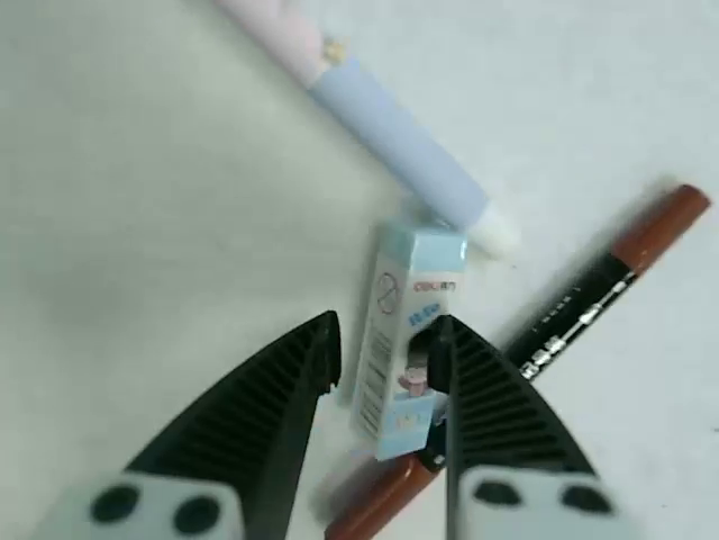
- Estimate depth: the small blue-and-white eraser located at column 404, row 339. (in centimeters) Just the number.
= 13.8
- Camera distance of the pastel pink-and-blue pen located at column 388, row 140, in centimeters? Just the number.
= 13.0
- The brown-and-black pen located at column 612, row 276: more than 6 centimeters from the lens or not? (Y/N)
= Y
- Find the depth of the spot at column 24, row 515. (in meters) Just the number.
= 0.155
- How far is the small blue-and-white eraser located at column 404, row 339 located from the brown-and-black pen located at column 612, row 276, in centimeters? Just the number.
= 6.3
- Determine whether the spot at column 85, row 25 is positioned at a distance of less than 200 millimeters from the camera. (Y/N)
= Y
